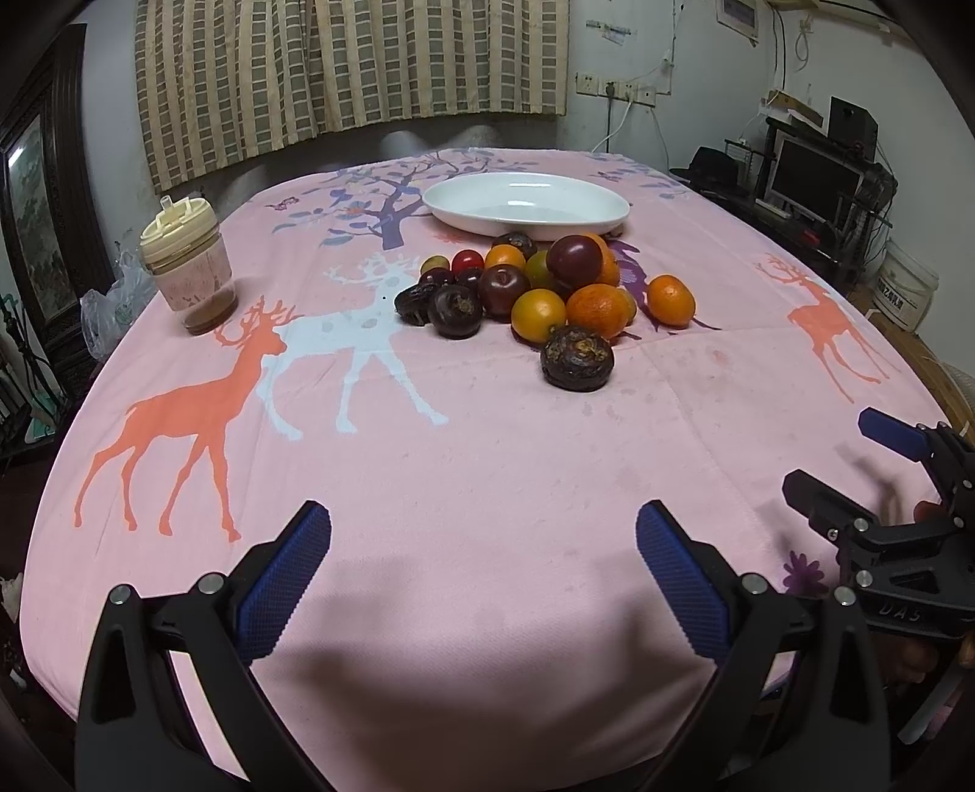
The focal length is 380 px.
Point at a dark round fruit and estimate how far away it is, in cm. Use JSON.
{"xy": [577, 359], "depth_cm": 21.0}
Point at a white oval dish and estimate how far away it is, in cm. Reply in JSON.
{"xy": [549, 207], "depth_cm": 45.4}
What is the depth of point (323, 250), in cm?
37.8
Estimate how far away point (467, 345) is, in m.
0.25
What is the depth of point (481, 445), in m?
0.20
